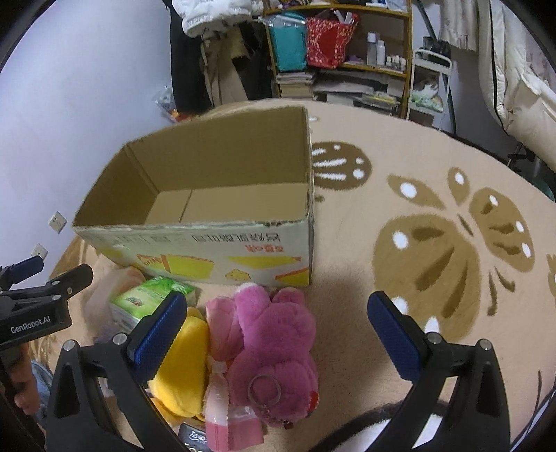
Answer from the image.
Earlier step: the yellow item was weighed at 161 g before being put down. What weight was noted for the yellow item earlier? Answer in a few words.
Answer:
161 g
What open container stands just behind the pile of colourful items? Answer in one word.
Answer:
Box
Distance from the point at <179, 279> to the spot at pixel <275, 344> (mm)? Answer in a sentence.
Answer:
The direct distance between the spot at pixel <275, 344> and the point at <179, 279> works out to 144mm.
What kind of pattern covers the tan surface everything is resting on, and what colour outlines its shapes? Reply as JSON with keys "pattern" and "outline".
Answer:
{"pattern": "animal-print patches", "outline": "black"}
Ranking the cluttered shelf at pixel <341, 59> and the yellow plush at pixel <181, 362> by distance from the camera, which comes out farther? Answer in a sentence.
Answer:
Depth comparison of the cluttered shelf at pixel <341, 59> and the yellow plush at pixel <181, 362>: the farther is the cluttered shelf.
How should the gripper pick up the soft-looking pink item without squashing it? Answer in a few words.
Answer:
Close gently around its middle
